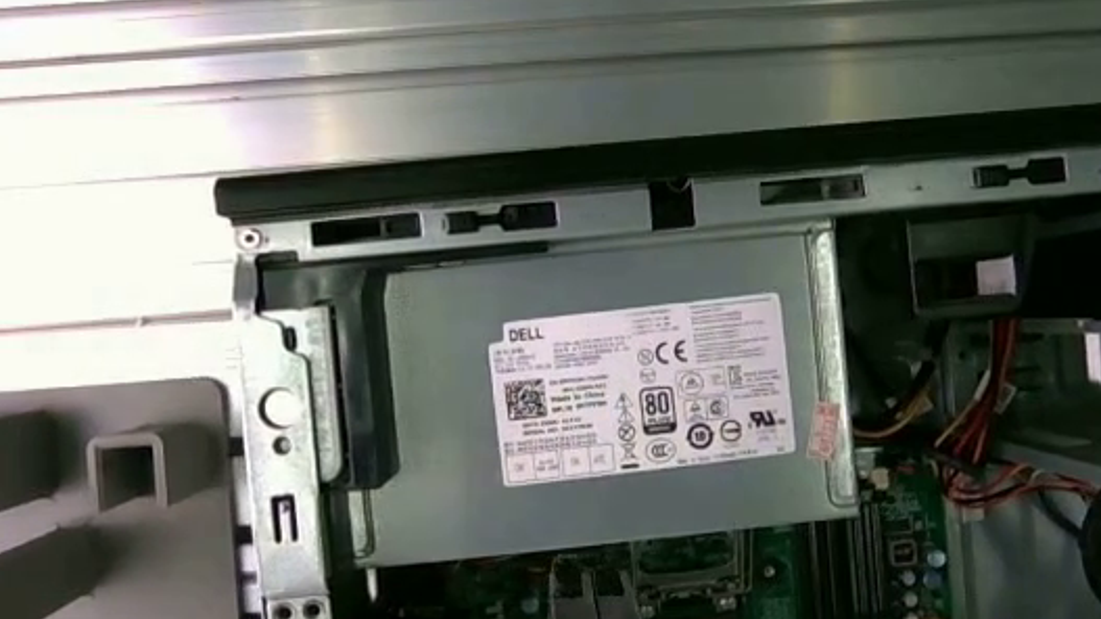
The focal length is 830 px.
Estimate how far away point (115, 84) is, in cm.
36.7
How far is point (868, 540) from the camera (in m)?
0.36
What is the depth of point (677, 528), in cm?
21.8
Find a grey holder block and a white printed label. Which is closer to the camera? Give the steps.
Grey holder block: pixel (164, 465), depth ≈ 32.5 cm
White printed label: pixel (650, 387), depth ≈ 21.7 cm
Comparison: 21.7 < 32.5
Answer: white printed label
